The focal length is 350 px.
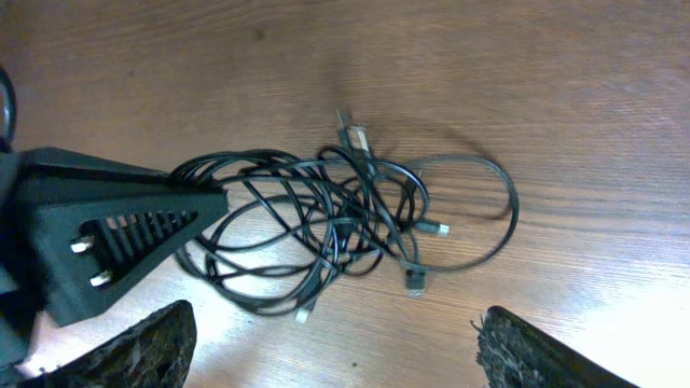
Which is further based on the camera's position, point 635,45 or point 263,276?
point 263,276

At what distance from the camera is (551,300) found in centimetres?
24.5

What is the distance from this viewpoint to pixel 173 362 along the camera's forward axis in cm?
8.2

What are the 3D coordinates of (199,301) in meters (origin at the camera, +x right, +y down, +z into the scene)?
(-0.168, 0.129, 0.413)

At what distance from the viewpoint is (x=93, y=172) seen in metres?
0.158

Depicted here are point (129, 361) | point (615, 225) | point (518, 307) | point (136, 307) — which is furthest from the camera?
point (136, 307)

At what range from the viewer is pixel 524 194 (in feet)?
0.783

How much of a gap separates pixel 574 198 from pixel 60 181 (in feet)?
0.922

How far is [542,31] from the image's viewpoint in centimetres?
21.5

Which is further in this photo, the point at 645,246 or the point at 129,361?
the point at 645,246

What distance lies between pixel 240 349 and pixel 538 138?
14.56 inches

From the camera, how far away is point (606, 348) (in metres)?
0.237

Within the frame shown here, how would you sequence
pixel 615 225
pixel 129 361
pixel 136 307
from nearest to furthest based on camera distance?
1. pixel 129 361
2. pixel 615 225
3. pixel 136 307

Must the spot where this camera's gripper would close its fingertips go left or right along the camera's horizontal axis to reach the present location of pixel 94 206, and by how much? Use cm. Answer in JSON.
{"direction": "left", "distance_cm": 10.2}

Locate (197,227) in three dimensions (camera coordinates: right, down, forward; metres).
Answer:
(-0.075, 0.018, 0.181)

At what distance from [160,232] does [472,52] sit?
22.1 cm

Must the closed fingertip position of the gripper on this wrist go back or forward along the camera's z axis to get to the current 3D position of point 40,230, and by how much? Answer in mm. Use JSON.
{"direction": "forward", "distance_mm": 39}

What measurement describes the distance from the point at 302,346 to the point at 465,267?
0.191m

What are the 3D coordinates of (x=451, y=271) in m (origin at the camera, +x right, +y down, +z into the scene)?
(0.085, 0.061, 0.272)

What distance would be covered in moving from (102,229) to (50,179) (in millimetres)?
29

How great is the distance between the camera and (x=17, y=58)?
0.473m

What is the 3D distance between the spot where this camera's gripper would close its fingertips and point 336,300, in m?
0.240

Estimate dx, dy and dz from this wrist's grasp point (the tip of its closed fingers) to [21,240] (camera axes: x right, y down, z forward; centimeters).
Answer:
(-12.2, -1.7, 3.7)

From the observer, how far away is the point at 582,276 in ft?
0.766

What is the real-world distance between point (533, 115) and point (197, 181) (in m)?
0.209

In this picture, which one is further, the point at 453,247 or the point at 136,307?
the point at 136,307

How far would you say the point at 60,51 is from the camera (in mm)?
429
